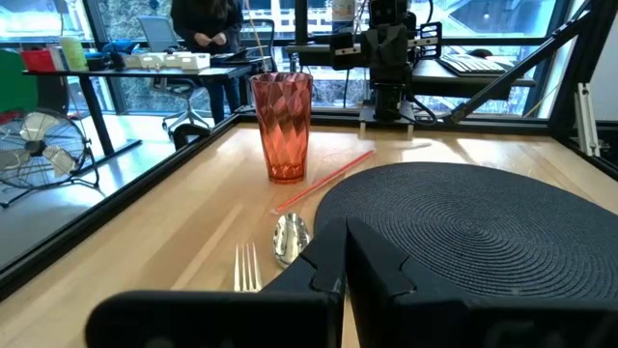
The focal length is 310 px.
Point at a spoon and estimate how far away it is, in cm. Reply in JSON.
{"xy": [293, 238], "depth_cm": 35.5}
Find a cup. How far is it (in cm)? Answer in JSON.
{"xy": [282, 88], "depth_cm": 44.4}
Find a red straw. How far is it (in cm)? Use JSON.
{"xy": [368, 154], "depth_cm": 62.1}
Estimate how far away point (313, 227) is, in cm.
40.7
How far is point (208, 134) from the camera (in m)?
0.680
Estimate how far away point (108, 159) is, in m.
2.831
